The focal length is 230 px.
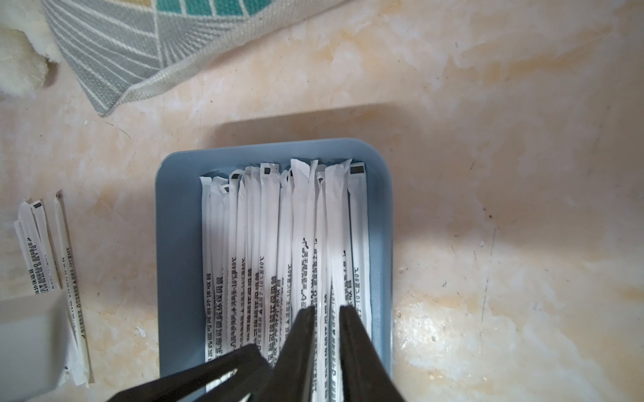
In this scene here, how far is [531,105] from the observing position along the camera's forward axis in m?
0.140

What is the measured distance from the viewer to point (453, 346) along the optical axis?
0.153 meters

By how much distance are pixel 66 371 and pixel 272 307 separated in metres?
0.342

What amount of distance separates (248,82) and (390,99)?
12.7 cm

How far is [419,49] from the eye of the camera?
0.525ft

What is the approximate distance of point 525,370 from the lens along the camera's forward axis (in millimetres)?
141

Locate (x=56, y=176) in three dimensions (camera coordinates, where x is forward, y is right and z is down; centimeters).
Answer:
(30.2, -35.8, -2.7)

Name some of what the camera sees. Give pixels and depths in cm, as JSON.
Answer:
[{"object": "straws", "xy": [279, 243], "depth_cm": 18.6}, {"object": "storage box", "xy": [178, 243], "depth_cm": 20.2}]

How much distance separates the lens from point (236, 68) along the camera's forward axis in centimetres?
20.9

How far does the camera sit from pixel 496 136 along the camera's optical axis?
0.146 meters

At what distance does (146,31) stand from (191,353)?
9.33 inches

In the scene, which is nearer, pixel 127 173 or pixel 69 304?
pixel 127 173

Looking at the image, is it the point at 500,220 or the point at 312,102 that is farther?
the point at 312,102

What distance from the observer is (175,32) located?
0.108m

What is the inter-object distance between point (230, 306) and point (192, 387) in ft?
0.212

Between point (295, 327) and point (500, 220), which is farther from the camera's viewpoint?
point (500, 220)

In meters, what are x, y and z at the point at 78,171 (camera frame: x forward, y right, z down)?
(0.287, -0.314, -0.032)

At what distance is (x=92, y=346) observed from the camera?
0.280 metres
